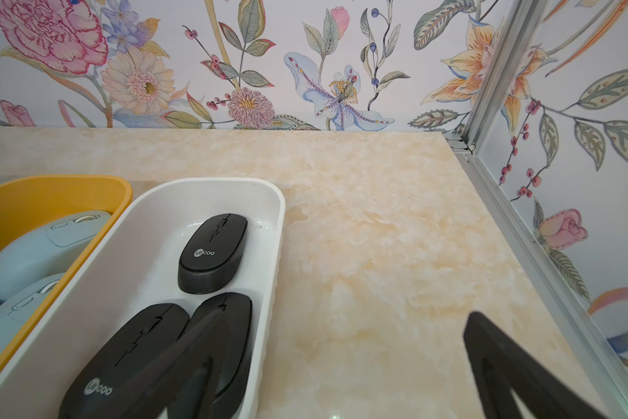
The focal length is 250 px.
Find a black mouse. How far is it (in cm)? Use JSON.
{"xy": [210, 257], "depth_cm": 26.1}
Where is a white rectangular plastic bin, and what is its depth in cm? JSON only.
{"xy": [126, 276], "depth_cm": 25.6}
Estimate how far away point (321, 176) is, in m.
0.410
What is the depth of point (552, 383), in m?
0.061
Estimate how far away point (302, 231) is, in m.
0.331
